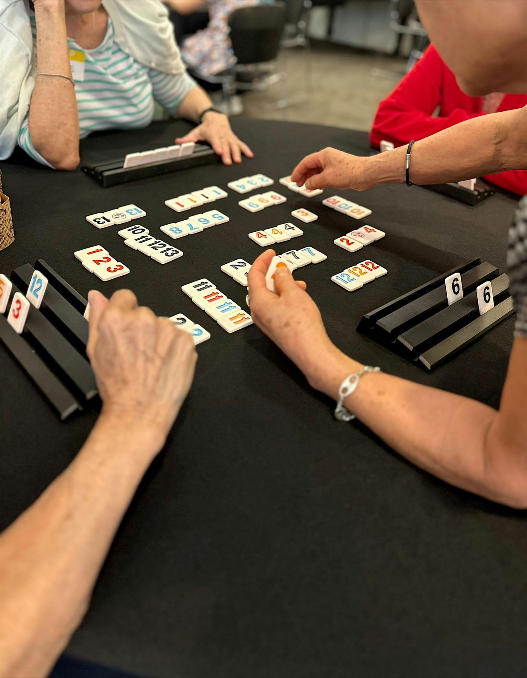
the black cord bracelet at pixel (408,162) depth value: 1039 mm.
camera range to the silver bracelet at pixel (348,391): 752 mm.
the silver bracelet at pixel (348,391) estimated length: 63 mm.
